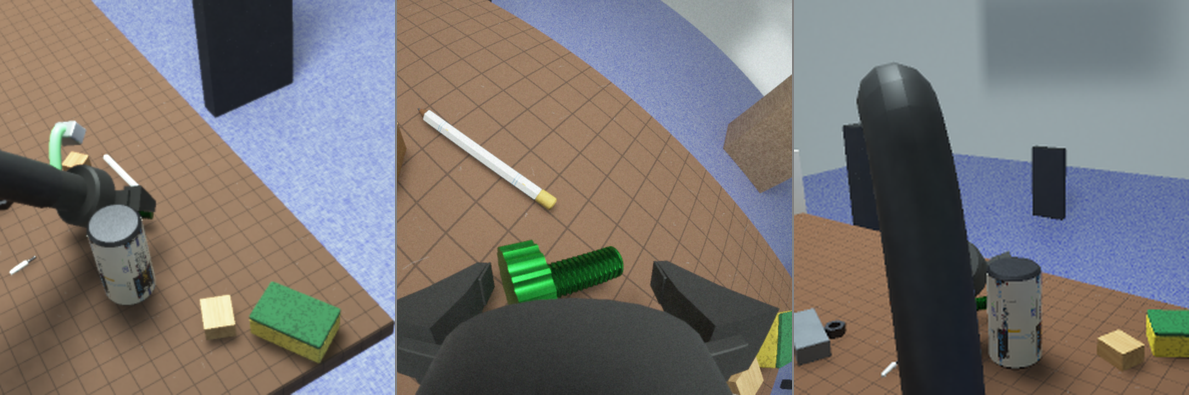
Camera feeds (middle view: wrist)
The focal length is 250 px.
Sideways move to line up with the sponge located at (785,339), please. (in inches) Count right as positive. +8.5
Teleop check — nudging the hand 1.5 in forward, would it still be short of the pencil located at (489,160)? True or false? true
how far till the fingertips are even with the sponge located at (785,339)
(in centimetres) 1.5
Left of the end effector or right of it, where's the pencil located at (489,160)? left
